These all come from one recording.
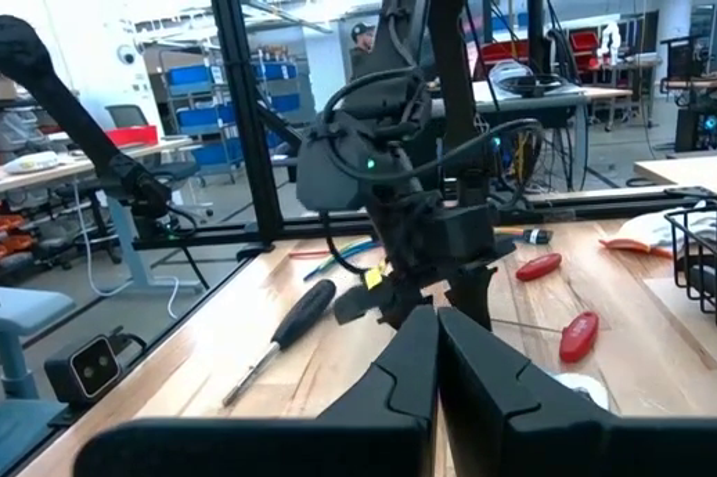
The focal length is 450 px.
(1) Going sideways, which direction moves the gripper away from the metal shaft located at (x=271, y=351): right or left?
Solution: right
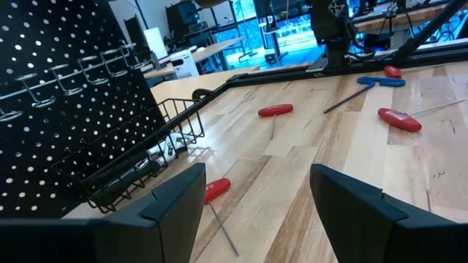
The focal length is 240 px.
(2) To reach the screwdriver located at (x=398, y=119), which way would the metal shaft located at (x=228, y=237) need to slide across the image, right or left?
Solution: right
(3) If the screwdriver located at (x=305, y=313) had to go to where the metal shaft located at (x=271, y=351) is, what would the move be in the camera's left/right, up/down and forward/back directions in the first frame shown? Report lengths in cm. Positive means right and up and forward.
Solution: (-2.5, -3.3, -4.4)
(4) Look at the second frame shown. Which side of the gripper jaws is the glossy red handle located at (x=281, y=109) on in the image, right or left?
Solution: right
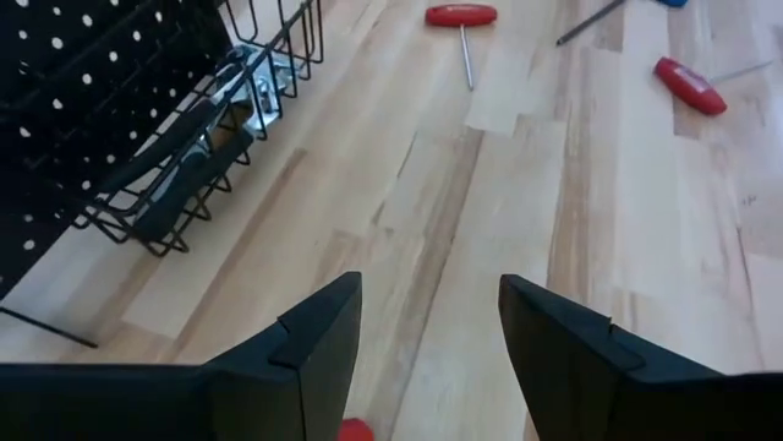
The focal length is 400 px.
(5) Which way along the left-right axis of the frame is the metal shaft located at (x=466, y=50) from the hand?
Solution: right
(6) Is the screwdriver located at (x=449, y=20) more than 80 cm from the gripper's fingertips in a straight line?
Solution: Nope.
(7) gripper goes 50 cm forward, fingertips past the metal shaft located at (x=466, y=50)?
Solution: Yep.
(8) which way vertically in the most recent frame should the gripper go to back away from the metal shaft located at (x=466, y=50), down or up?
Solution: down
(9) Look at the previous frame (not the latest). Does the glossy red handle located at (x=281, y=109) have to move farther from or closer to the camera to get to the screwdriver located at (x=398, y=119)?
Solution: closer
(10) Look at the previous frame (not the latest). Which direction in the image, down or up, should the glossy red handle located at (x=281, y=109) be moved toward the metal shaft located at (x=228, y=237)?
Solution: down
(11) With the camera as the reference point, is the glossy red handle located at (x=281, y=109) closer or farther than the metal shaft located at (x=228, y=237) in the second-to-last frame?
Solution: farther
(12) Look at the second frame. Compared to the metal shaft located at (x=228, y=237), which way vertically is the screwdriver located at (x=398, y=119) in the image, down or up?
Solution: up
